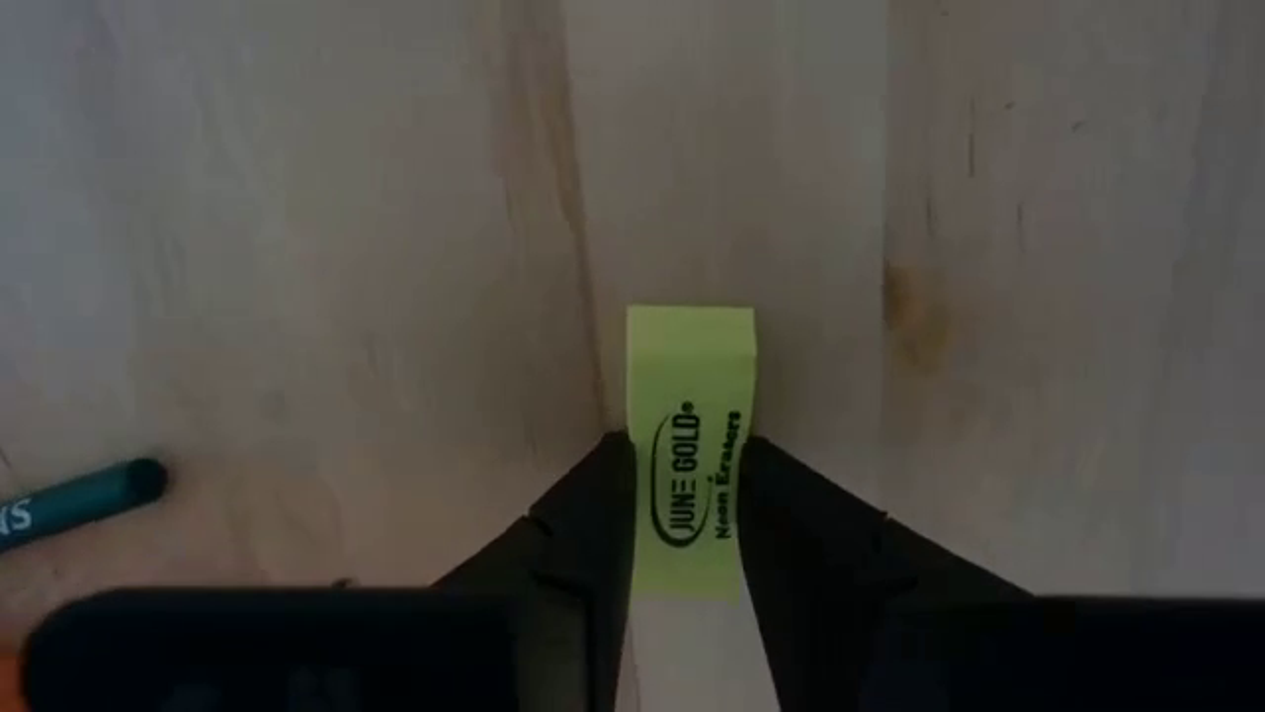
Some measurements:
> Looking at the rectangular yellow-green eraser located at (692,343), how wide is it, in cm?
1.6 centimetres
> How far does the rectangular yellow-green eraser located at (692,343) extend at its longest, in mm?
48 millimetres
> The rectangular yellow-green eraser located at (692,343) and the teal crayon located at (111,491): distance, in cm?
9.7 centimetres
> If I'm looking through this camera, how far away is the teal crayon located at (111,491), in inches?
4.1 inches
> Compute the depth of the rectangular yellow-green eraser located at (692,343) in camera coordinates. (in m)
0.097 metres
